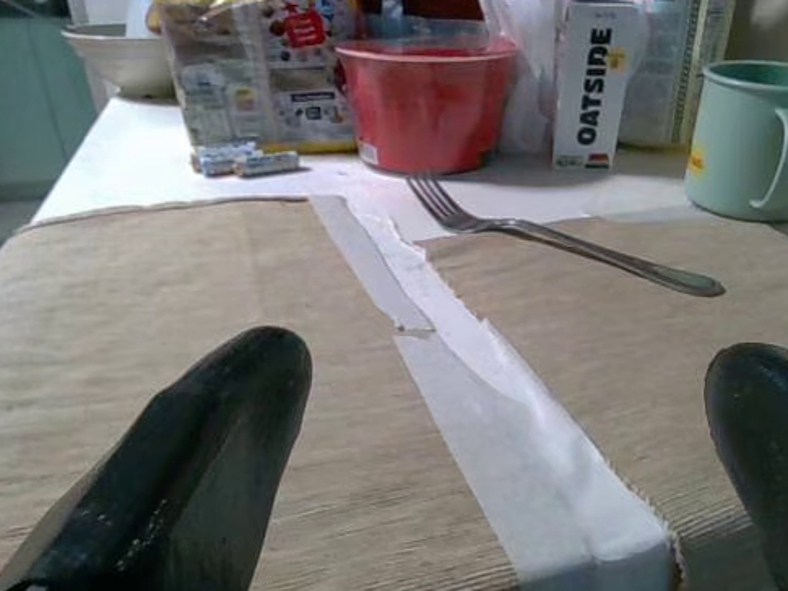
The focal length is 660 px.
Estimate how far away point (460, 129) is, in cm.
46.8
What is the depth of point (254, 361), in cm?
8.7
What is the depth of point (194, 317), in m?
0.290
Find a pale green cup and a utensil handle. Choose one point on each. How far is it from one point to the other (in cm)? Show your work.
Pale green cup: at (764, 130), depth ≈ 37.3 cm
Utensil handle: at (688, 283), depth ≈ 32.6 cm
Difference in the image plane ≈ 10.8 cm
Depth difference = 37.3 - 32.6 = 4.7 cm
Total distance = √(difference in the image plane² + depth difference²) = √(10.8² + 4.7²) = 11.8 cm
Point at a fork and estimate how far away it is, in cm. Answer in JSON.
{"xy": [454, 218], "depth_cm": 40.2}
